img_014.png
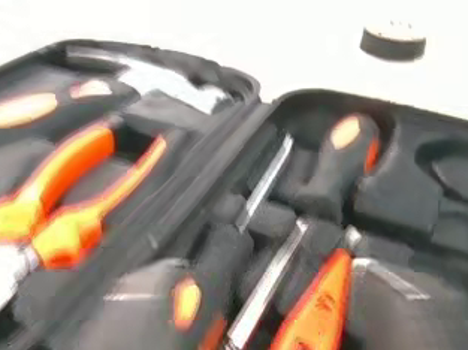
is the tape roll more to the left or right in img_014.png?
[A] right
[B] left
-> [A] right
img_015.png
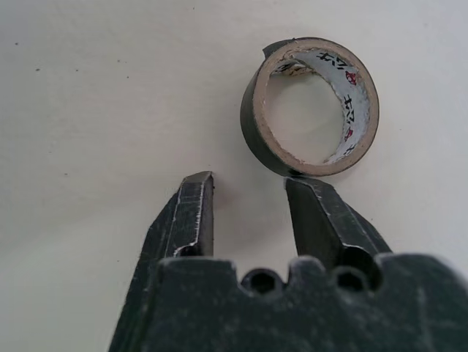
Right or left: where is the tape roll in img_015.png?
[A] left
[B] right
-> [B] right
